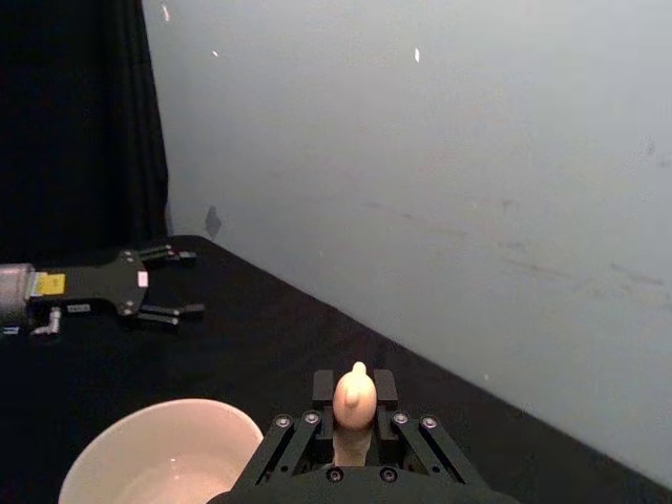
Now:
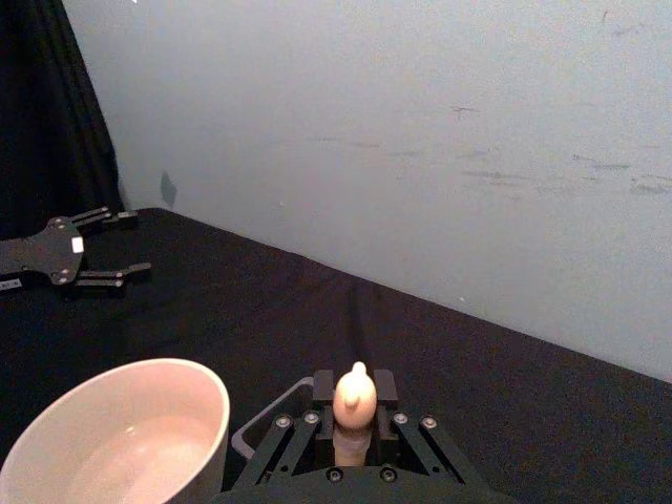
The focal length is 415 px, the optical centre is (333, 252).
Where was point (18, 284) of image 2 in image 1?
[87, 308]
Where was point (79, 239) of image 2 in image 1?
[144, 274]
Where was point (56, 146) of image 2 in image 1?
[118, 168]
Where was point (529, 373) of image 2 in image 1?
[549, 464]
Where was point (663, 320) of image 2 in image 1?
out of view
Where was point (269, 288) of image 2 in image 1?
[301, 336]
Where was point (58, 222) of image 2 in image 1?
[127, 254]
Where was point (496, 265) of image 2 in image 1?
[525, 350]
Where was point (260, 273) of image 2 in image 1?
[294, 320]
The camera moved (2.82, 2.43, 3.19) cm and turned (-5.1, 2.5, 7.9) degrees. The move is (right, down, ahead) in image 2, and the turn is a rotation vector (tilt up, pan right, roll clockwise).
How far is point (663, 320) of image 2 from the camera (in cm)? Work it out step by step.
Match in image 1: out of view, so can't triangulate
Depth: about 34.3 cm
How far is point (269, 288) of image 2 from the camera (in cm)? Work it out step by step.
Match in image 1: (301, 336)
Lens distortion: small
Corrected for the turn = (301, 336) rotated by (5.1, -2.5, -7.9) degrees = (293, 303)
Disparity in x = 293 - 269 = 24 px
Pixels from centre = 293 - 333 = -40 px
Depth = (focal length * move right - pixels from centre * move ahead) / disparity = (415 * 2.82 - (-40) * 3.19) / 24 = (1170.3 - (-127.6)) / 24 = 1297.9 / 24 = 54.1 cm
